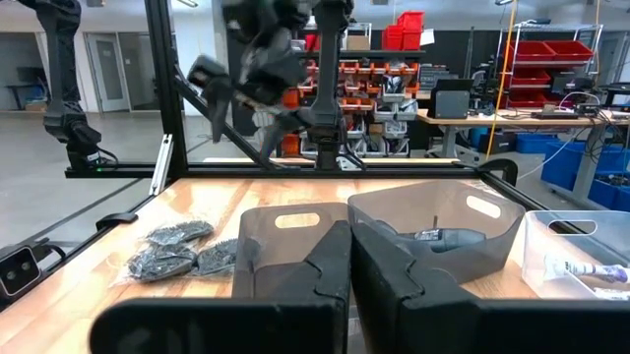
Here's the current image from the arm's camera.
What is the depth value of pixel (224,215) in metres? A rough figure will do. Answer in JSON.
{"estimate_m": 0.6}
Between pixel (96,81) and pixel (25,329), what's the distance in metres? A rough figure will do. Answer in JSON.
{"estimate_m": 5.2}
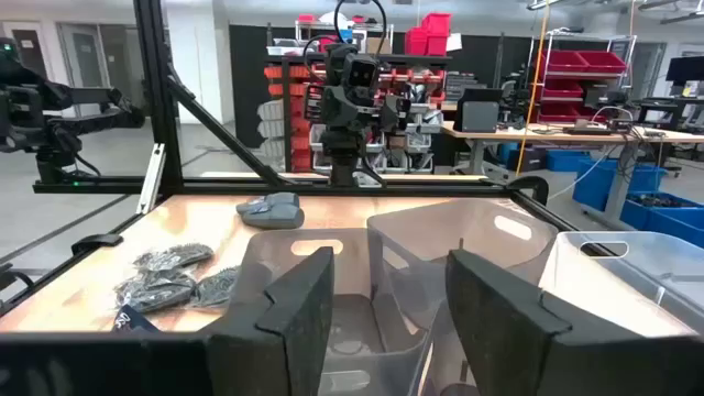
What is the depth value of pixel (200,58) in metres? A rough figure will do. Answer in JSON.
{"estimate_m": 4.0}
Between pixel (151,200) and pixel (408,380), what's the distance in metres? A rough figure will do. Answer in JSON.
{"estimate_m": 0.6}
